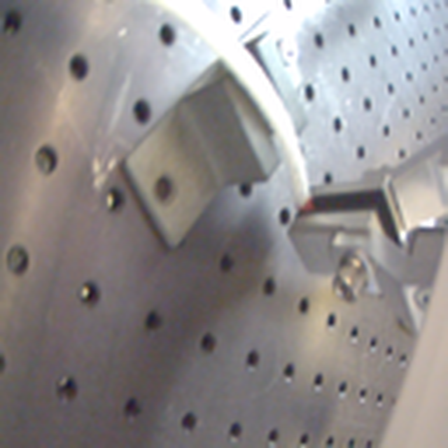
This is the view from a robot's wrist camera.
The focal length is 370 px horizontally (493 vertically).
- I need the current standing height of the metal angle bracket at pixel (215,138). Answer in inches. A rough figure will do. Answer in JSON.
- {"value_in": 1}
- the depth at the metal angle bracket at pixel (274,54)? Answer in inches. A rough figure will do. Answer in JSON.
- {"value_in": 5}
